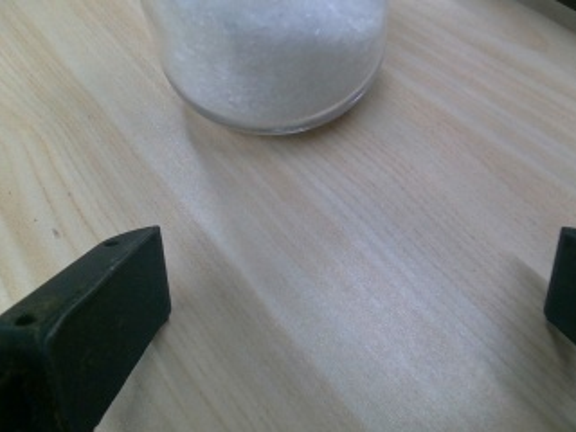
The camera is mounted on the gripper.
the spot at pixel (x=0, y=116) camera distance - 18.5 cm
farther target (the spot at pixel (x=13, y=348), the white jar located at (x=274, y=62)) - The white jar located at (x=274, y=62)
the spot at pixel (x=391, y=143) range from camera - 16.3 cm
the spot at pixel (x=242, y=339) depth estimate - 13.1 cm
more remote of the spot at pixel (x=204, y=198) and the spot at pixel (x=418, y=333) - The spot at pixel (x=204, y=198)
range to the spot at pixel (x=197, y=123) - 17.6 cm
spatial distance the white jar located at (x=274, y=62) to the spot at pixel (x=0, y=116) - 13.6 cm
